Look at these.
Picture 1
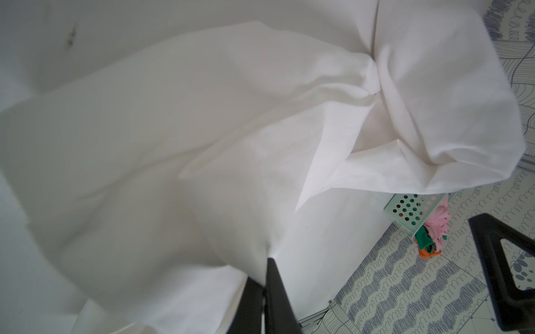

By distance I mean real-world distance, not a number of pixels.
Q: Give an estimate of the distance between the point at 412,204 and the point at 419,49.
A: 44.3 cm
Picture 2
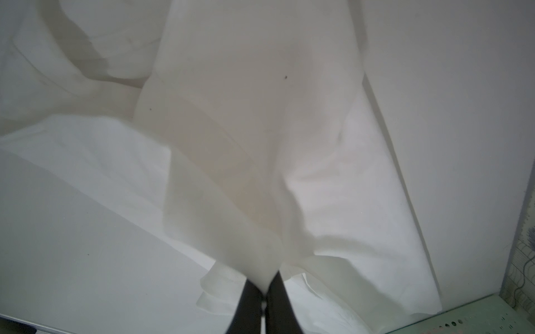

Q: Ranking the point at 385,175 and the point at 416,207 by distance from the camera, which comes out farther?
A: The point at 416,207
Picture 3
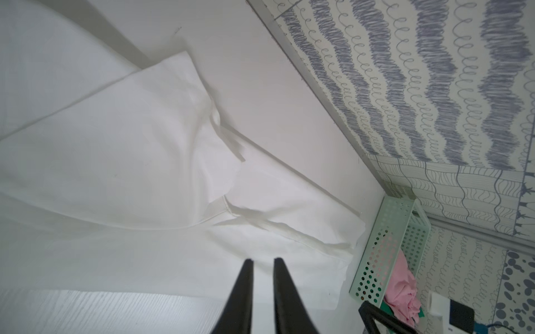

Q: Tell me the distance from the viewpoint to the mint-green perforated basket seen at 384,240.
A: 54.7 cm
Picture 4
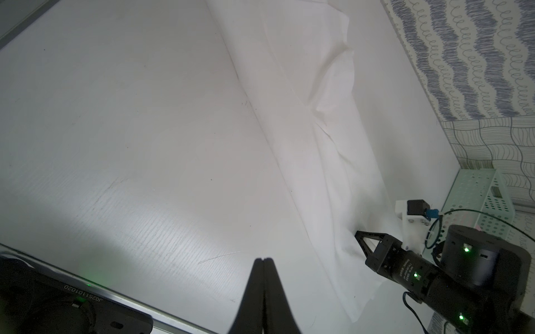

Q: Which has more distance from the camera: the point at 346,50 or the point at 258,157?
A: The point at 346,50
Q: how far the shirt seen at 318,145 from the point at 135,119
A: 30.8 cm
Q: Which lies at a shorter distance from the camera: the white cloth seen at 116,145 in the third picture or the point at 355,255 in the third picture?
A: The white cloth seen at 116,145 in the third picture
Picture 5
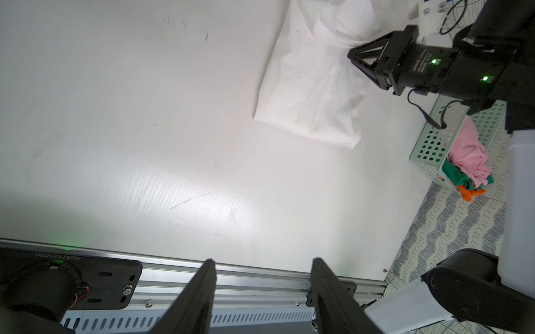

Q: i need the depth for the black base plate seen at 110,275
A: 27.0 cm
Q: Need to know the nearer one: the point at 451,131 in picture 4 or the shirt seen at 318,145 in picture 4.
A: The shirt seen at 318,145 in picture 4
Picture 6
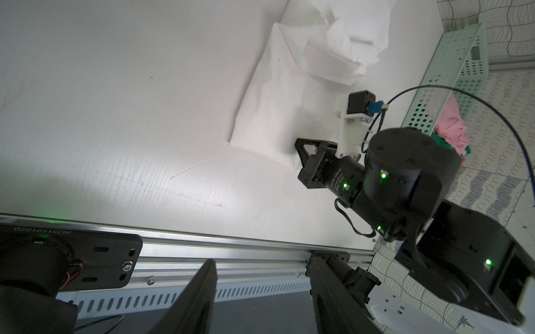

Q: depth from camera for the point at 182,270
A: 31.4 cm
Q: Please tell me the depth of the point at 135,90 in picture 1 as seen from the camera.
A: 9.9 cm
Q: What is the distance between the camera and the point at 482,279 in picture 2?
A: 38.4 cm
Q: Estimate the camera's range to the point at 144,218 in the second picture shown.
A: 20.0 cm
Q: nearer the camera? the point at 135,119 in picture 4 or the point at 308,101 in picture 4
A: The point at 135,119 in picture 4
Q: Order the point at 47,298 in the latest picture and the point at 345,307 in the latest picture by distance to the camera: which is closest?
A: The point at 345,307 in the latest picture
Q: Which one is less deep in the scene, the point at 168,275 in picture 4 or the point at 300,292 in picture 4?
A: The point at 168,275 in picture 4
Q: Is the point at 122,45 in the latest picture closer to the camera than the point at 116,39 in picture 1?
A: No
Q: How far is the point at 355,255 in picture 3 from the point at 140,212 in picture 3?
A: 54.3 cm
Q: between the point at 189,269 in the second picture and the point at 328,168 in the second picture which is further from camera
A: The point at 189,269 in the second picture
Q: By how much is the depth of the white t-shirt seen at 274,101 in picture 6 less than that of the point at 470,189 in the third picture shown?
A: 11.0 cm
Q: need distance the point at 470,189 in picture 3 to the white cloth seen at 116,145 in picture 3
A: 68.3 cm
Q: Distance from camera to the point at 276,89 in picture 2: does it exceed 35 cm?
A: No
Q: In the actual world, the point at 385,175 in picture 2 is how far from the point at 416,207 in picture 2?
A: 8.3 cm
